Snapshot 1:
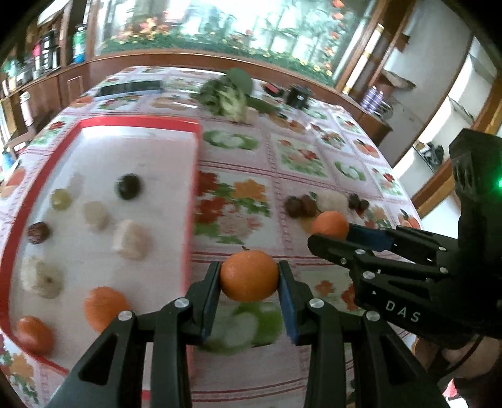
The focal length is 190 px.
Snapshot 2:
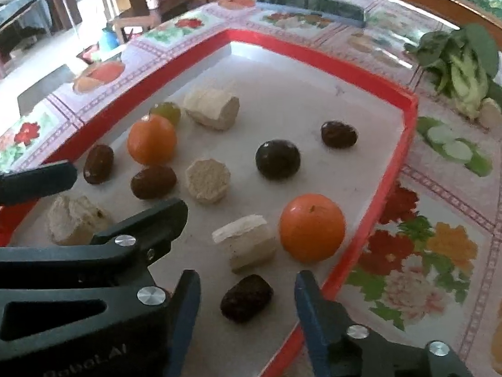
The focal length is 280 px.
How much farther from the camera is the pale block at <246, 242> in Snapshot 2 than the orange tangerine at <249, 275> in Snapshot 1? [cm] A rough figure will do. 4
